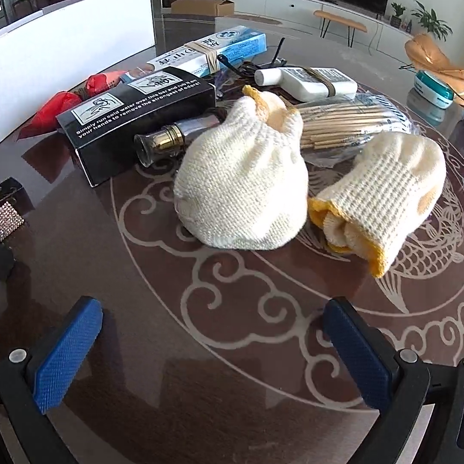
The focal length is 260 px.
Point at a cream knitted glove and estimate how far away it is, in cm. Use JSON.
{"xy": [240, 185], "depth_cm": 10.5}
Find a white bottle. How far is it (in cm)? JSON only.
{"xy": [295, 81], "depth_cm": 20.2}
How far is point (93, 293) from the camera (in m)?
0.12
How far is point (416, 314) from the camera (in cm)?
10.7
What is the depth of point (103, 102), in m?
0.15
